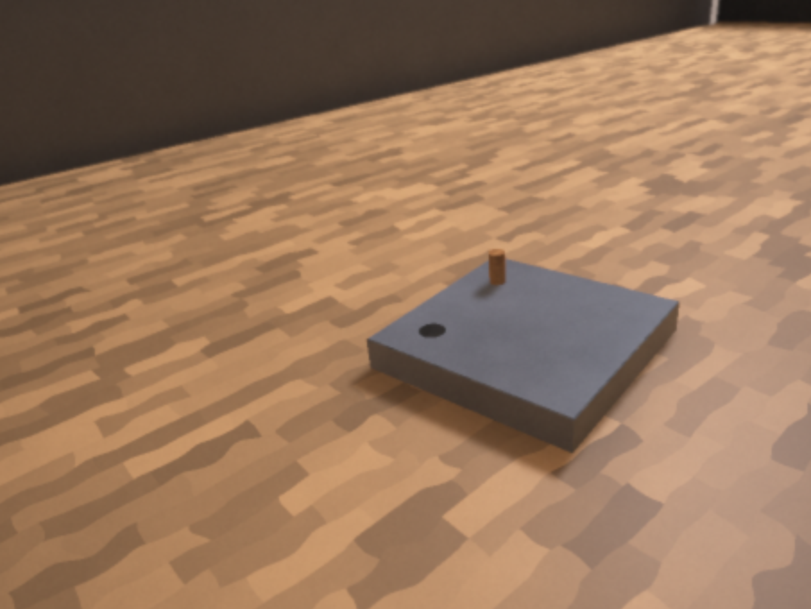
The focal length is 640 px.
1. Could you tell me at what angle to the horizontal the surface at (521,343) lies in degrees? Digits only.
0
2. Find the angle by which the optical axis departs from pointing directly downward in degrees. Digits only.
62
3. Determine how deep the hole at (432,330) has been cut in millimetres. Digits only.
5
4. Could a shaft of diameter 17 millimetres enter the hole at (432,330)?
no
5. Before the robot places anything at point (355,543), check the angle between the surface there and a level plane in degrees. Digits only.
0
